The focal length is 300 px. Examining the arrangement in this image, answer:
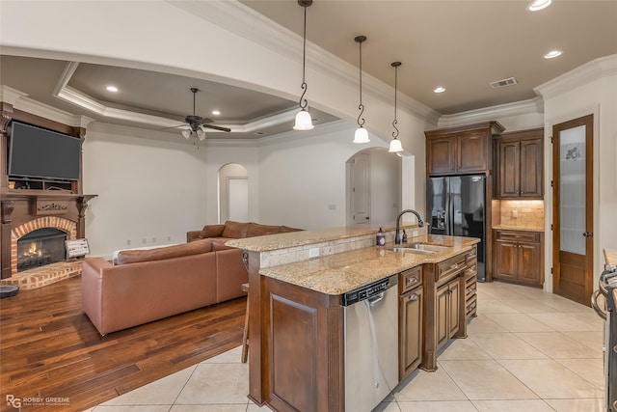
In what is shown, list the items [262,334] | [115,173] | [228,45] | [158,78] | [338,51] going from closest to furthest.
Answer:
1. [262,334]
2. [228,45]
3. [338,51]
4. [158,78]
5. [115,173]

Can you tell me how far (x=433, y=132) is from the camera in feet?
17.7

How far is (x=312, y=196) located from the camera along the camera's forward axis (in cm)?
702

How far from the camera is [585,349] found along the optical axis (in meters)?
2.73

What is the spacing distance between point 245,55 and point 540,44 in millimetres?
3071

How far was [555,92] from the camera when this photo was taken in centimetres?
423

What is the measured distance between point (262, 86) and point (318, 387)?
95.8 inches

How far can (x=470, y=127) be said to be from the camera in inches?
195

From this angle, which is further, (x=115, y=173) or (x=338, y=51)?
(x=115, y=173)

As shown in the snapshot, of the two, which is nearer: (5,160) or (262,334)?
(262,334)

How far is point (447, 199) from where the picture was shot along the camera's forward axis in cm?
517

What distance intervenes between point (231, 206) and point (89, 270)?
19.9 feet

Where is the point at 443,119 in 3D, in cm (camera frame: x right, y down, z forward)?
(261, -167, 584)

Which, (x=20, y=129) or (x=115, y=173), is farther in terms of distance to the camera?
(x=115, y=173)

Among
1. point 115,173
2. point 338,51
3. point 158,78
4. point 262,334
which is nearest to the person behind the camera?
point 262,334

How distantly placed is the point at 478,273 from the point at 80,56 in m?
5.63

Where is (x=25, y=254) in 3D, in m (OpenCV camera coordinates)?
(-4.86, 0.83, 5.21)

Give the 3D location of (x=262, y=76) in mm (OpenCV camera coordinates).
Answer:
(-420, -1185, 2779)

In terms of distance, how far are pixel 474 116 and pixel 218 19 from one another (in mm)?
4856

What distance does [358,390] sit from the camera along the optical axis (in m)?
1.75

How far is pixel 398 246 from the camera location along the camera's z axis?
3.13m

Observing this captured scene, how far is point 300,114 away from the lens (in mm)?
2531

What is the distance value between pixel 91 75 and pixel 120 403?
4.32 metres
